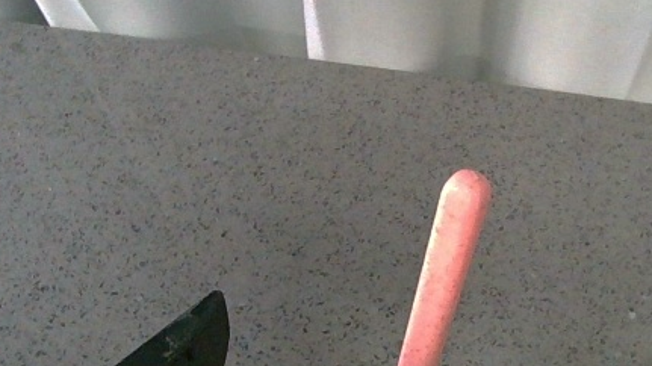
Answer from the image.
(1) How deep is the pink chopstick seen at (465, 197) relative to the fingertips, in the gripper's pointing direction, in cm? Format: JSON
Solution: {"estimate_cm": 0.7}
